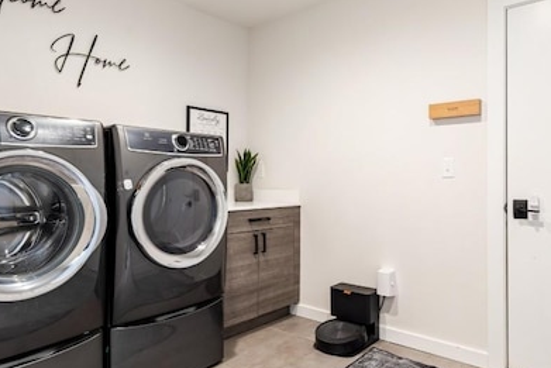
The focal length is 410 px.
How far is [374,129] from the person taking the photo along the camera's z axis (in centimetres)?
275

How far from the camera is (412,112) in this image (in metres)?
2.55

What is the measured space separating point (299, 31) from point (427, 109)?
4.31 feet

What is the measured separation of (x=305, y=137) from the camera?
3201 mm

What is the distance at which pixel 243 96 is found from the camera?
365 cm

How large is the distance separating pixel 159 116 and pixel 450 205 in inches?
83.4

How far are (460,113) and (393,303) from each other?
1296mm

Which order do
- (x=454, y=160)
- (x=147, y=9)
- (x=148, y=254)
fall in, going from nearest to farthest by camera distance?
(x=148, y=254) → (x=454, y=160) → (x=147, y=9)

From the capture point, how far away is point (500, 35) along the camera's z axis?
2.16 meters

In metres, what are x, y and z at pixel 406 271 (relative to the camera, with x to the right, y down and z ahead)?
(0.86, 0.57, 2.59)

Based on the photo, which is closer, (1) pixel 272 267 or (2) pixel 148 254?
(2) pixel 148 254

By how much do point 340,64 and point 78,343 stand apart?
234 centimetres

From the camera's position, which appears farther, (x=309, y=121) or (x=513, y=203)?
(x=309, y=121)

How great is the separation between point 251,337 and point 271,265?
1.66ft

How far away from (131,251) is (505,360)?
207 cm

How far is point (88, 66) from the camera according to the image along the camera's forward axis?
2705mm

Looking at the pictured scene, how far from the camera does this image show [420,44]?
2.51 meters

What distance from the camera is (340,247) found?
117 inches

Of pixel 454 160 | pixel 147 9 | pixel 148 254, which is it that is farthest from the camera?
pixel 147 9

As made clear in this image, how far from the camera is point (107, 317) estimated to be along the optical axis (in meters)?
1.94

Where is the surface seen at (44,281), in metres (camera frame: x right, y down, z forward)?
(-0.91, 0.38, 1.69)

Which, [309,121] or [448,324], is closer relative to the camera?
[448,324]

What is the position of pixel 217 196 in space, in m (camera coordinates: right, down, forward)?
(-0.32, 0.07, 2.33)
